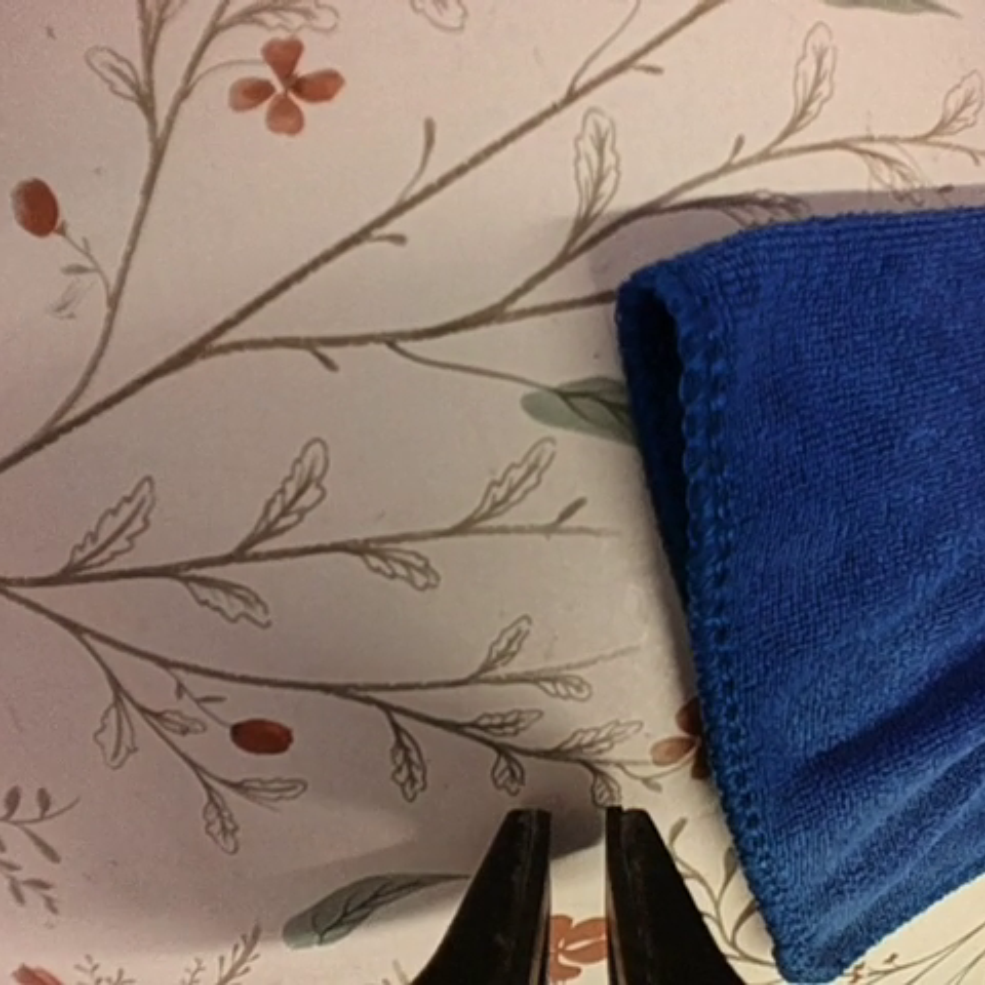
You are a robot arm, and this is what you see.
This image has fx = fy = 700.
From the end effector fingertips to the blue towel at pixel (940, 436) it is 7.9 cm.
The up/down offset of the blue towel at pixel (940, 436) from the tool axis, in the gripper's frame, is 5.3 cm up.
